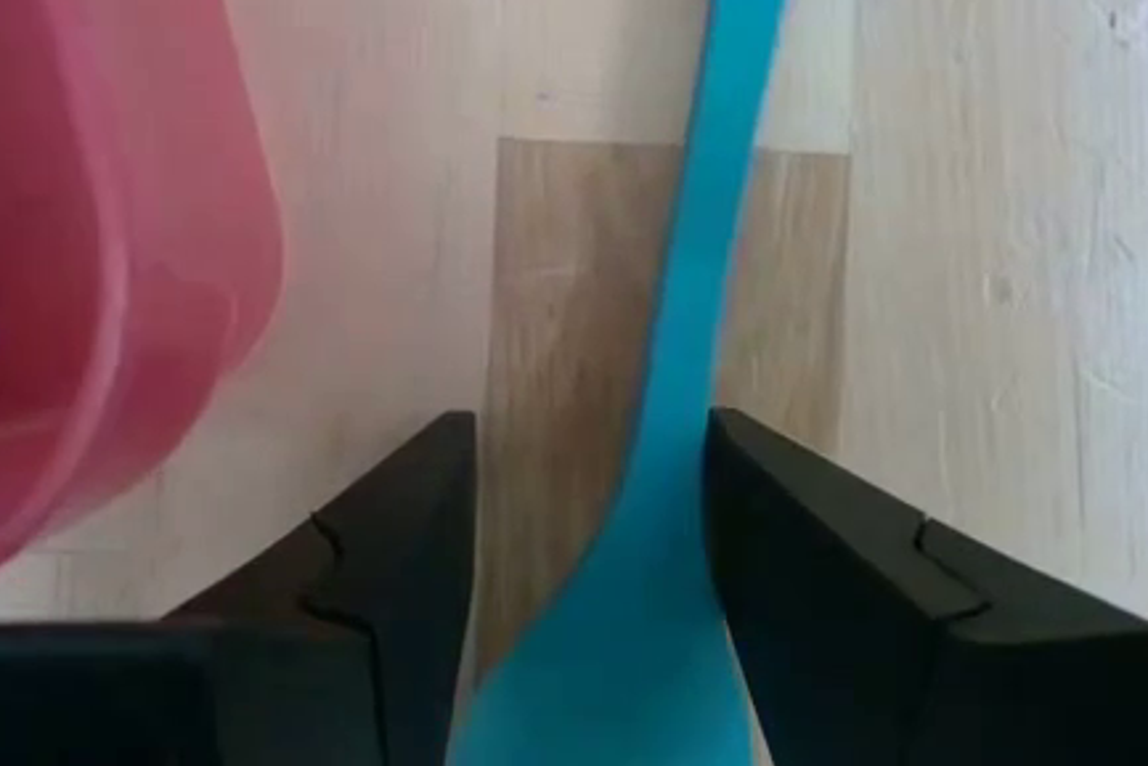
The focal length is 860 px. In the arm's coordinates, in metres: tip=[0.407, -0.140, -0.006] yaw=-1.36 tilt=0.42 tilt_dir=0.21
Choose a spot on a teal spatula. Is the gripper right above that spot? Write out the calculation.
Teal spatula: pixel (611, 690)
Where the gripper would land: (599, 449)
Offset right in the picture ≈ 0.001 m
Offset up in the picture ≈ -0.030 m
Picture right, in the arm's axes = (cos(yaw), sin(yaw)) = (cos(-1.36), sin(-1.36)) = (0.209, -0.978)
Picture up, in the arm's axes = (-sin(yaw), cos(yaw)) = (0.978, 0.209)
Move = offset right × picture right + offset up × picture up = 0.001 × (0.209, -0.978) + (-0.030) × (0.978, 0.209) = (-0.029, -0.007) m
New position = tip + move = (0.407, -0.140) + (-0.029, -0.007) = (0.378, -0.147) m
Length of the move = √((-0.029)² + (-0.007)²) = 0.030 m
Lined up (within 0.02 m)? 0.030 ≥ 0.02, so no
